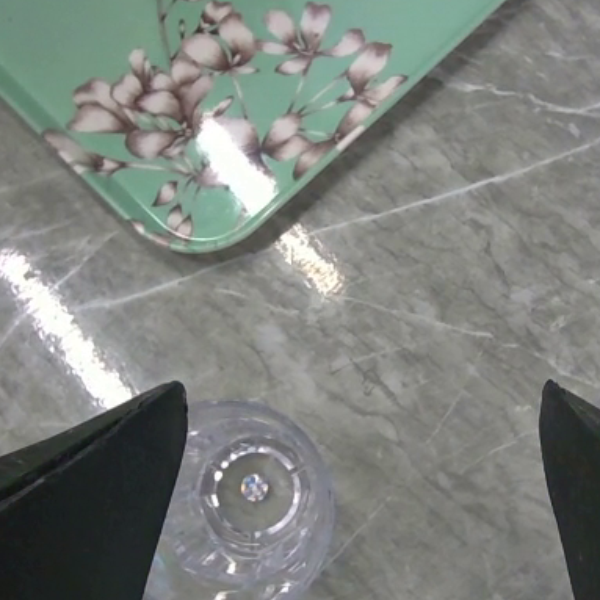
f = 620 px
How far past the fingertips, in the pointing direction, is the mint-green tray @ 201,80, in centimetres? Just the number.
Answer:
24.9
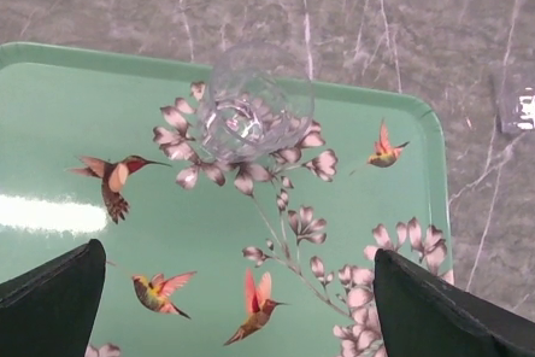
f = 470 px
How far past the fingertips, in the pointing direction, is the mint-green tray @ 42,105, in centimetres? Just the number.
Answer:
22.0
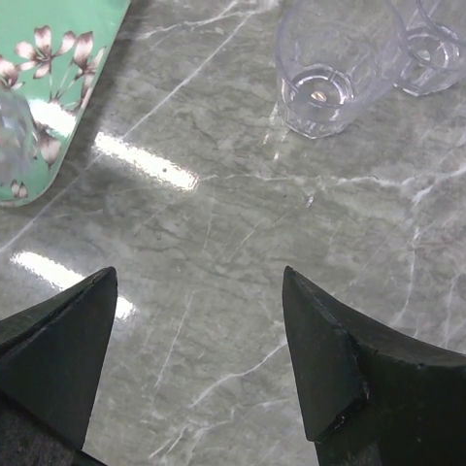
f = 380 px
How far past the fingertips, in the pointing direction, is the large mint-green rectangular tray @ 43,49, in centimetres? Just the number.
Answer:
27.6
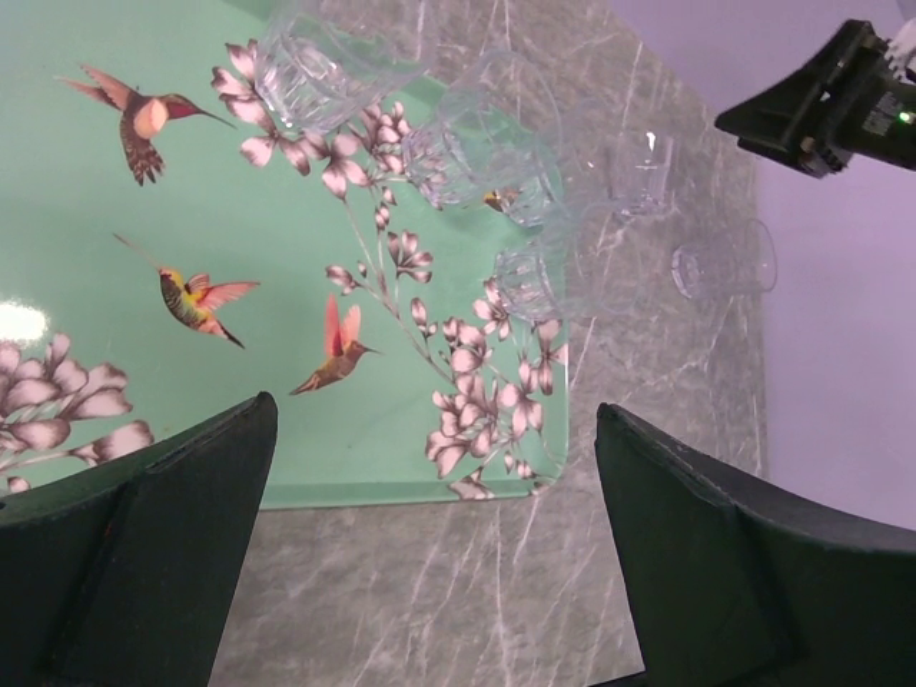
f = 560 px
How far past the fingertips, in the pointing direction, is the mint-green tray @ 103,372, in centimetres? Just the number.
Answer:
7.9
